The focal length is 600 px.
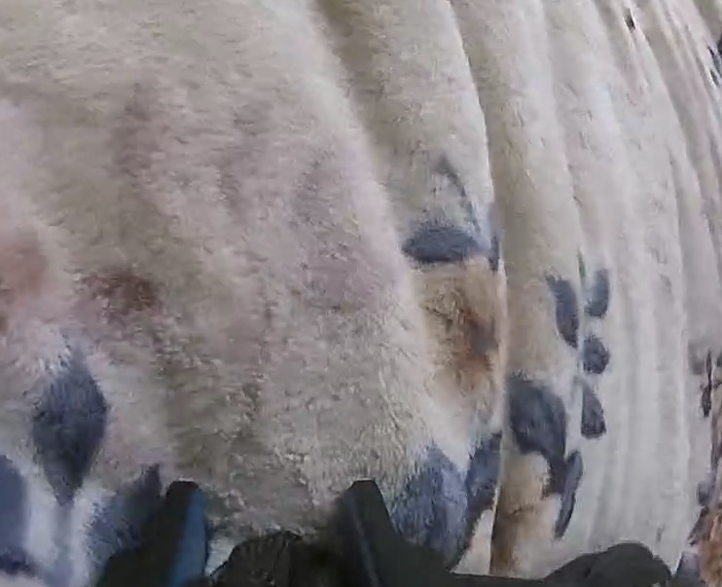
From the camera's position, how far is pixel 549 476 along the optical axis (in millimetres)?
158

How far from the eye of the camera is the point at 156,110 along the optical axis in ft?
0.282

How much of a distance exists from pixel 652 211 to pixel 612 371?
0.242 ft

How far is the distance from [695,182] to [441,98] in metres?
0.199

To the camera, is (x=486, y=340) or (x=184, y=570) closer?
(x=184, y=570)

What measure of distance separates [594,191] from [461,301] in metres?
0.083

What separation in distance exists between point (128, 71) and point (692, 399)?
0.266 m

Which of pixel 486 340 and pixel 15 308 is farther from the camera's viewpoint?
pixel 486 340

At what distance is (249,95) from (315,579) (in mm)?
86

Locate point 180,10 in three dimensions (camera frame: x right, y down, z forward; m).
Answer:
(-0.029, -0.049, 0.089)

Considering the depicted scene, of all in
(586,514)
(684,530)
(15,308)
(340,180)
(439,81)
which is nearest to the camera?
(15,308)

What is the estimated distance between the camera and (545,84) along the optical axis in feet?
0.544

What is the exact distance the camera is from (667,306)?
8.85 inches

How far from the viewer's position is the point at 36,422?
0.074 meters

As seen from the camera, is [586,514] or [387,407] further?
[586,514]

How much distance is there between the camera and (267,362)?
0.098 metres

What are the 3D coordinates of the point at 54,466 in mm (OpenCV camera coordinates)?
(-44, 25, 76)

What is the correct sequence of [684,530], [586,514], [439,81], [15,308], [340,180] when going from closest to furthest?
[15,308] → [340,180] → [439,81] → [586,514] → [684,530]

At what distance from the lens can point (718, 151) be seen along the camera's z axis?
296 millimetres

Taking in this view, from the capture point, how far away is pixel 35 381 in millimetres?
73

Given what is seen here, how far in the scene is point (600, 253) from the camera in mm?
181

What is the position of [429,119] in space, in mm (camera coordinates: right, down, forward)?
(16, -38, 128)

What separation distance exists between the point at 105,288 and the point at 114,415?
19 mm
